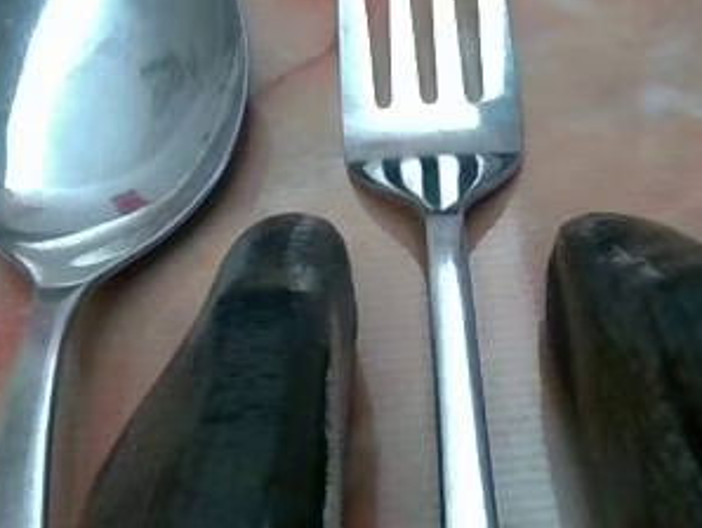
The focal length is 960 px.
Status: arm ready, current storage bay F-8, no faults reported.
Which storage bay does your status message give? The current storage bay is F-8.
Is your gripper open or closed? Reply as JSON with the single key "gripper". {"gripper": "open"}
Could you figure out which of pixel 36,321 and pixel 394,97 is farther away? pixel 394,97
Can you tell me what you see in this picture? I see a shiny metal spoon and fork lying on a pinkish surface, with the two dark fingers of my gripper near the bottom.
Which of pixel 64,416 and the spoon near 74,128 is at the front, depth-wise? pixel 64,416
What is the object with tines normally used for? Picking up food to eat
